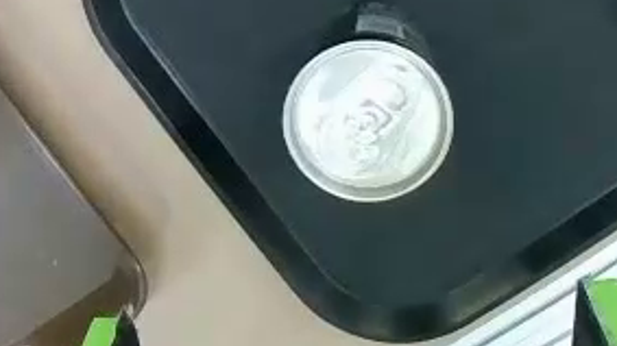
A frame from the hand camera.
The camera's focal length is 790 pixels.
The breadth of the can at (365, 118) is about 2 inches.
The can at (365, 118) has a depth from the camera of 10 inches.
